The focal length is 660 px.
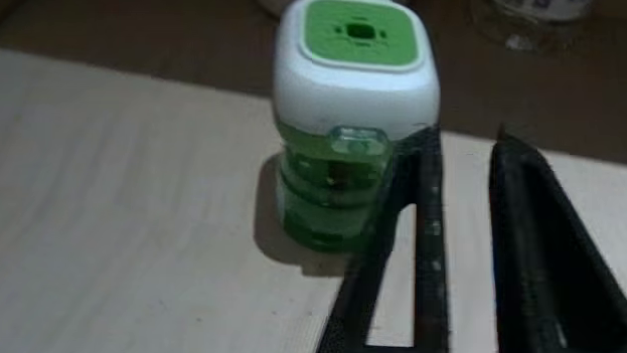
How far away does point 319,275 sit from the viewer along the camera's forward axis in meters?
0.236

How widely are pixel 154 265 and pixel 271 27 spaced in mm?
162

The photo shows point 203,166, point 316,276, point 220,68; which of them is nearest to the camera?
point 316,276

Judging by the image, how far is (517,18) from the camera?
34.1cm

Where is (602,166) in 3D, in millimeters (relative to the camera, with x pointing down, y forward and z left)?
(-5, 290, -135)

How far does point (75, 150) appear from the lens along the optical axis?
0.898ft

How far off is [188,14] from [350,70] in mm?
184

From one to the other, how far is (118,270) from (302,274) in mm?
62

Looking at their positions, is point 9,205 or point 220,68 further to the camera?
point 220,68

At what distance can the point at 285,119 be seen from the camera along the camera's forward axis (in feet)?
0.642

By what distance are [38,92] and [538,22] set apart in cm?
24.5

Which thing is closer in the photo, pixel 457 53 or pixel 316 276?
pixel 316 276

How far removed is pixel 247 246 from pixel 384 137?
0.251 ft

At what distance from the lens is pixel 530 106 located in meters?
0.320

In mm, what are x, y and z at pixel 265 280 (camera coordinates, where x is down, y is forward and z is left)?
(36, 233, 16)

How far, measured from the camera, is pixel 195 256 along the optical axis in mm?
239

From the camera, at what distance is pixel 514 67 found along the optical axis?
13.49 inches

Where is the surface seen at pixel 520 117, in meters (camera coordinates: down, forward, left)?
(-0.029, 0.312, -0.102)

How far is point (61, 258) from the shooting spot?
0.235 meters

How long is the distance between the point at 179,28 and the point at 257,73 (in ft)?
0.171

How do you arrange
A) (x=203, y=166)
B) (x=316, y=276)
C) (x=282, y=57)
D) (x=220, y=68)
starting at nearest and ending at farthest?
(x=282, y=57), (x=316, y=276), (x=203, y=166), (x=220, y=68)

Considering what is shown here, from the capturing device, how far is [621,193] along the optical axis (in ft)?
0.910

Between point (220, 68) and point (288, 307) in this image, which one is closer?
point (288, 307)
